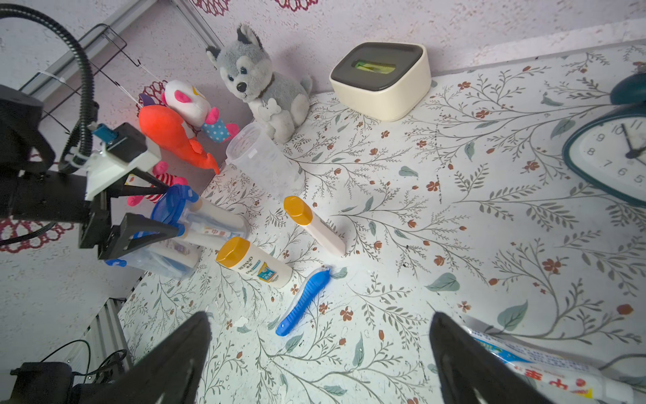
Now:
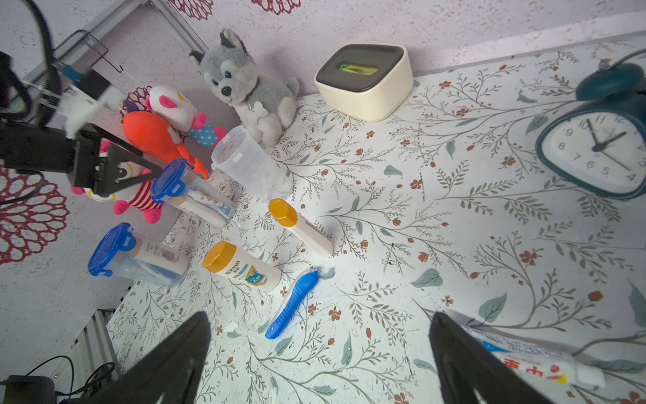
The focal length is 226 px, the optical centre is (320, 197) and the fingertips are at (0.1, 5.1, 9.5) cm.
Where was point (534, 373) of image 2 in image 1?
[558, 385]
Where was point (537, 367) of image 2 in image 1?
[561, 380]
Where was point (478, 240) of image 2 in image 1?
[498, 246]
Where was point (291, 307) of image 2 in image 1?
[302, 305]
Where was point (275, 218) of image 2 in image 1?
[290, 215]
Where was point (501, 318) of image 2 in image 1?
[522, 327]
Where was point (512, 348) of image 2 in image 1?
[534, 358]
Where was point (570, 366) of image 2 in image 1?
[597, 381]
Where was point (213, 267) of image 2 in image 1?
[227, 261]
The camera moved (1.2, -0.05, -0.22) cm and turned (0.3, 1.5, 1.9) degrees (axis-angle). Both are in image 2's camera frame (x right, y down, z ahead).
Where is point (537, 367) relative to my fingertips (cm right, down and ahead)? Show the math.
Match in image 1: (561, 380)
Lens distortion: small
Without the rotation = (561, 380) rotated by (-0.3, -1.5, -1.9) degrees = (555, 369)
Disparity in x = 555 − 537 = 18 px
Pixels from centre = 555 − 320 = 235 px
Depth = (focal length × move right − pixels from centre × move ahead) / disparity = (226 × 1.2 − 235 × (-0.22)) / 18 = (271.2 − (-51.7)) / 18 = 322.9 / 18 = 17.9 cm
Right of the camera ≈ 17.3 cm
Down from the camera ≈ 12.6 cm
From the fingertips = (right, down, depth) − fingertips = (17.3, 12.6, 17.9) − (0.1, 5.1, 9.5) = (17.2, 7.5, 8.4) cm
Between the fingers? no
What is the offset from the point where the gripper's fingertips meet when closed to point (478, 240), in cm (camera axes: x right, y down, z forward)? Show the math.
Match in image 1: (498, 246)
Lens distortion: small
Without the rotation = (498, 246) rotated by (-0.3, -1.5, -1.9) degrees = (490, 241)
Disparity in x = 490 − 478 = 12 px
Pixels from centre = 490 − 320 = 170 px
Depth = (focal length × move right − pixels from centre × move ahead) / disparity = (226 × 1.2 − 170 × (-0.22)) / 12 = (271.2 − (-37.4)) / 12 = 308.6 / 12 = 25.7 cm
Right of the camera ≈ 18.1 cm
Down from the camera ≈ 4.6 cm
From the fingertips = (right, down, depth) − fingertips = (18.1, 4.6, 25.7) − (0.1, 5.1, 9.5) = (18.0, -0.5, 16.2) cm
Between the fingers? no
